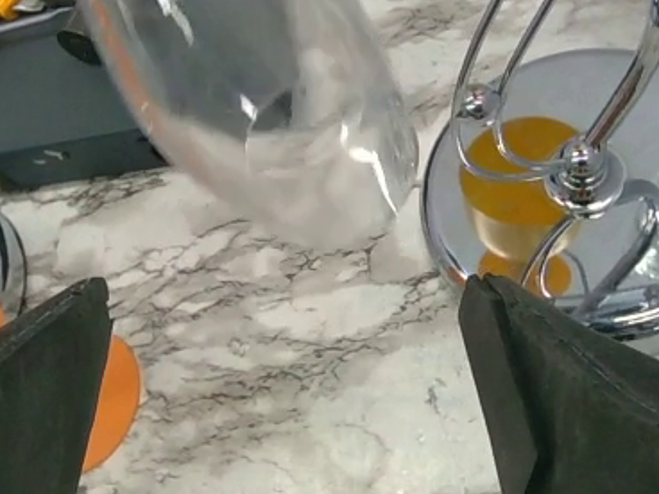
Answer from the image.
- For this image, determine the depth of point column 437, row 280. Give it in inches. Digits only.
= 13
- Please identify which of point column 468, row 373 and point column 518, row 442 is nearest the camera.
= point column 518, row 442
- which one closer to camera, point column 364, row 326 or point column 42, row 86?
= point column 364, row 326
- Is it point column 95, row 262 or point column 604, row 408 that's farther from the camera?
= point column 95, row 262
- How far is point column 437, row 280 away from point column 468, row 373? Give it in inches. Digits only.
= 2
